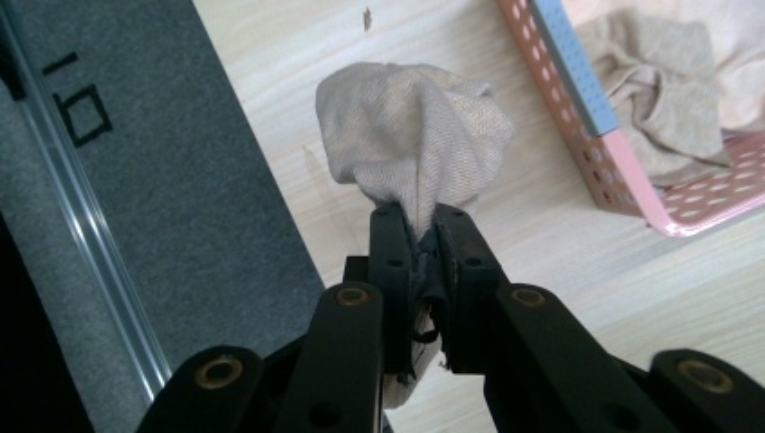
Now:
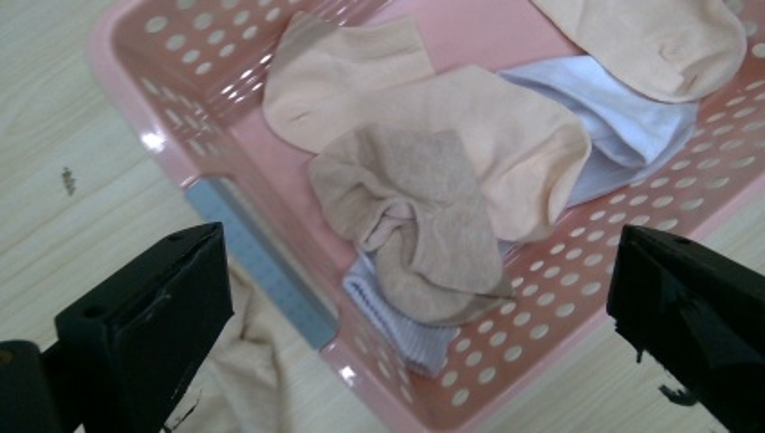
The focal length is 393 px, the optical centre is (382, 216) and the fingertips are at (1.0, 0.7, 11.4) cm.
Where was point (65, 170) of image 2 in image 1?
[367, 10]
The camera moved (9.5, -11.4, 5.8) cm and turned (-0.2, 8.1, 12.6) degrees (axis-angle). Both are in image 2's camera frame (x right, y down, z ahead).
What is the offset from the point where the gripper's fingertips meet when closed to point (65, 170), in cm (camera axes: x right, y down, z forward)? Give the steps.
Match in image 1: (367, 10)
Lens distortion: small
With the camera's turn undone = (367, 10) rotated by (0.2, -8.1, -12.6) degrees = (265, 18)
Disparity in x = 265 - 65 = 200 px
Pixels from centre = 265 - 382 = -117 px
Depth = (focal length · move right - pixels from centre · move ahead) / disparity = (393 · 9.5 - (-117) · 5.8) / 200 = (3733.5 - (-678.6)) / 200 = 4412.1 / 200 = 22.1 cm
Right of the camera ≈ -18.0 cm
Down from the camera ≈ -2.6 cm
Offset = (right, down, depth) - fingertips = (-18.0, -2.6, 22.1) - (1.0, 0.7, 11.4) = (-19.0, -3.3, 10.7) cm
Between the fingers? no
